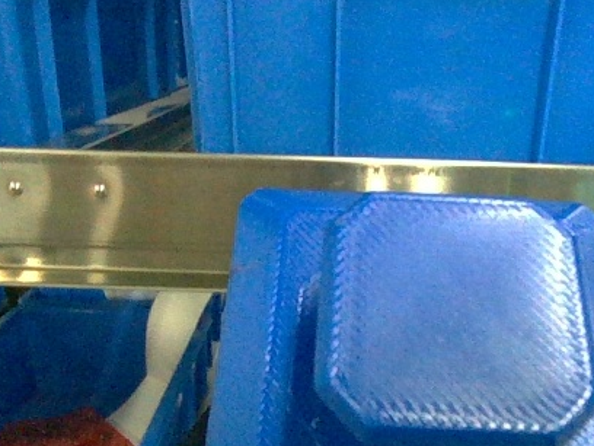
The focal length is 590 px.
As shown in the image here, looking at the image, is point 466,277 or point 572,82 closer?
point 466,277

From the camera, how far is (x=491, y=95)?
37.0 cm

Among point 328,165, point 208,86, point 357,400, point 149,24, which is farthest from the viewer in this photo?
point 149,24

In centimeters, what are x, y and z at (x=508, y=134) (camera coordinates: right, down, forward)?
(13.8, -5.7, 37.9)

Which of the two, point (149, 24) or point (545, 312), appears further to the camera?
point (149, 24)

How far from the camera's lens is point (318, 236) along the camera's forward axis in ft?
0.22

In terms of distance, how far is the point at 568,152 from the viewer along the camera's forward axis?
0.38 m

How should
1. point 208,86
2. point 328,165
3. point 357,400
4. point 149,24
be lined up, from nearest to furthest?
1. point 357,400
2. point 328,165
3. point 208,86
4. point 149,24

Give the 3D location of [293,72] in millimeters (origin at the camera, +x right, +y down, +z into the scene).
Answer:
(-2, -93, 373)

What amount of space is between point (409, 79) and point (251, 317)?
1.084 ft

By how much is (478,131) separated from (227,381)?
0.35m

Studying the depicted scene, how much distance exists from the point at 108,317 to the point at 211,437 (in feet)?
3.42

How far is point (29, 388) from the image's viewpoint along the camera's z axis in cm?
107.1

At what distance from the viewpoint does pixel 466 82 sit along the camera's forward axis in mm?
368

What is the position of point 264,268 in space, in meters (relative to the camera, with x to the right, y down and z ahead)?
(-0.004, 0.005, 0.066)

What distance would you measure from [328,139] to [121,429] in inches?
29.45

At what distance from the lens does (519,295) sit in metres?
0.06

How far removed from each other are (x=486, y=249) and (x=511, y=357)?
0.48 inches

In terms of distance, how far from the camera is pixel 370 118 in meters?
0.38

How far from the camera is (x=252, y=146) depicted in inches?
15.47

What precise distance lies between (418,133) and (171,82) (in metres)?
0.45

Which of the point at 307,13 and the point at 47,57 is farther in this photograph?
the point at 47,57

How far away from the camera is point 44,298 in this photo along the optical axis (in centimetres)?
108.6
